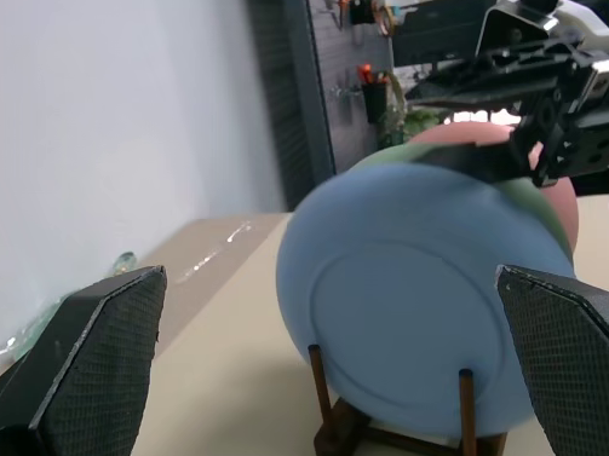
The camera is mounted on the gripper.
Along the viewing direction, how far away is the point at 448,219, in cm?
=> 24.1 centimeters.
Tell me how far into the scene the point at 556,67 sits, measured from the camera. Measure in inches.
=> 8.8 inches.
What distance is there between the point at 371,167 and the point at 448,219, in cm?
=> 5.7 centimeters.
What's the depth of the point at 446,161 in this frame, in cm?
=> 26.8 centimeters.
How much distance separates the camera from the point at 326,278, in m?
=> 0.286 meters.
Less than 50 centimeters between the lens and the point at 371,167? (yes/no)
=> Yes.
